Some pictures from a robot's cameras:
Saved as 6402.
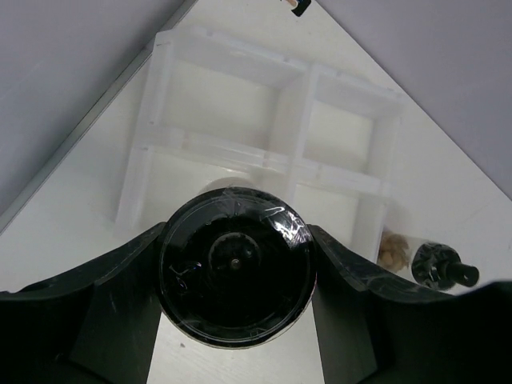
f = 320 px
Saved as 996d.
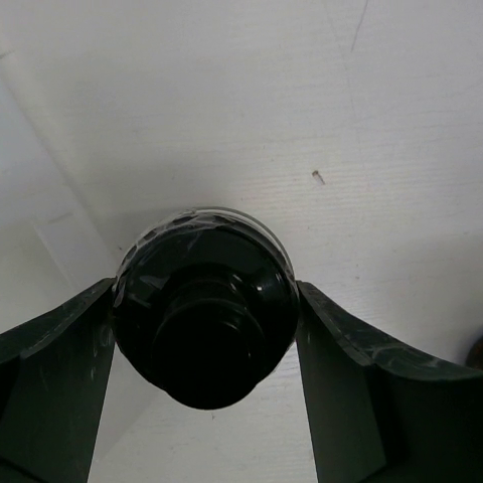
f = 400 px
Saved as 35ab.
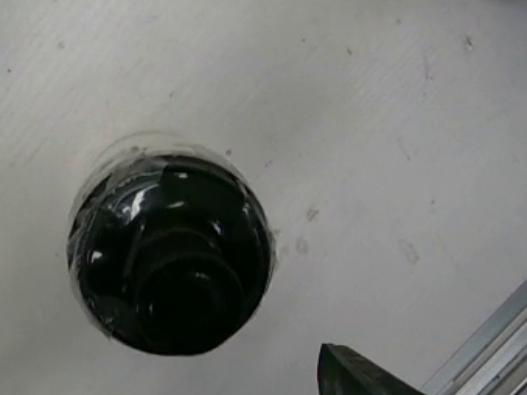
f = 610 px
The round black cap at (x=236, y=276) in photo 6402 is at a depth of 5 inches.
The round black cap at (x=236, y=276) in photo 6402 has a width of 2 inches.
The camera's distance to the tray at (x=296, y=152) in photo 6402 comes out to 14 inches.
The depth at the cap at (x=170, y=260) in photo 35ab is 5 inches.
